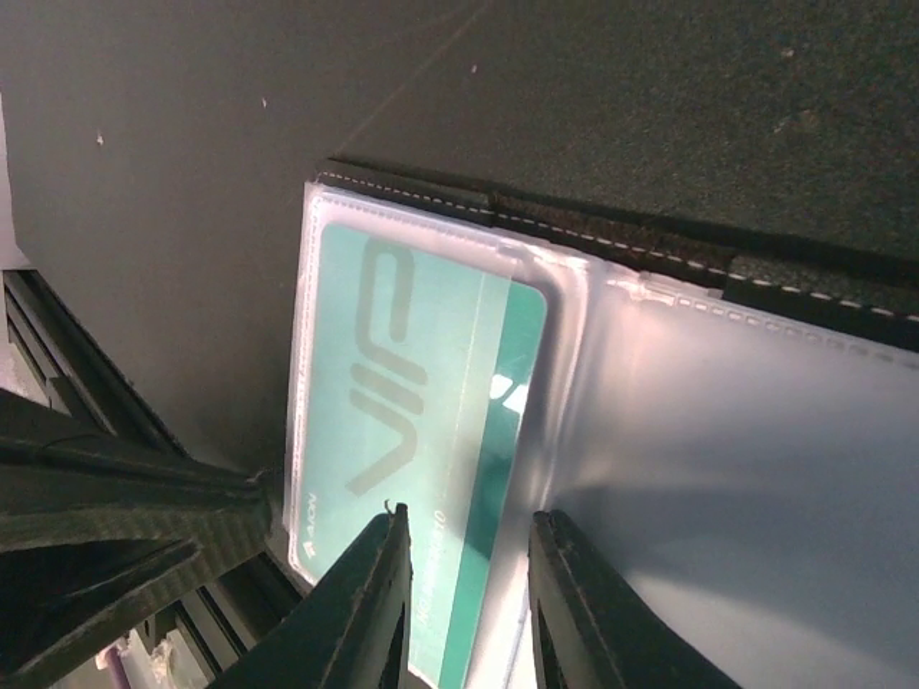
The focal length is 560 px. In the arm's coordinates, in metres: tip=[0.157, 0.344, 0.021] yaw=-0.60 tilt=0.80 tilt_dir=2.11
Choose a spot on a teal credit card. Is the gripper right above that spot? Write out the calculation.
Teal credit card: at (425, 340)
Where the gripper would land: (486, 533)
Error right in the picture ≈ -0.013 m
Error up in the picture ≈ 0.033 m
Picture right, in the arm's axes = (cos(yaw), sin(yaw)) = (cos(-0.60), sin(-0.60)) = (0.825, -0.565)
Picture up, in the arm's axes = (-sin(yaw), cos(yaw)) = (0.565, 0.825)
Move = error right * picture right + error up * picture up = -0.013 * (0.825, -0.565) + 0.033 * (0.565, 0.825) = (0.008, 0.035) m
New position = tip + move = (0.157, 0.344) + (0.008, 0.035) = (0.165, 0.379) m
Distance to move = sqrt(0.008^2 + 0.035^2) = 0.036 m
Lined up (within 0.02 m)? 0.036 >= 0.02, so no
